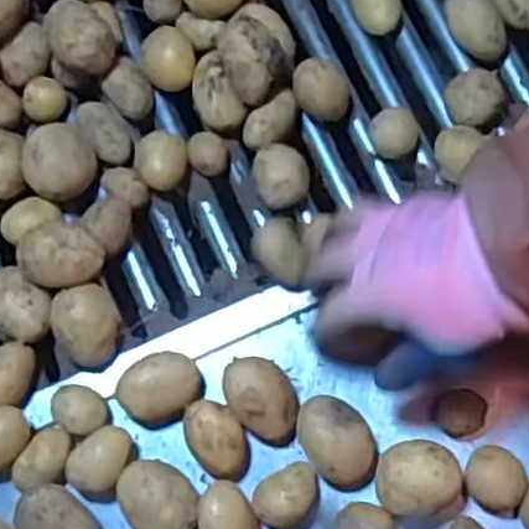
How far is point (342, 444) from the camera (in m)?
0.506
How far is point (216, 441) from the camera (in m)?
0.504
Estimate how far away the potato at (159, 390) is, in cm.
52.9
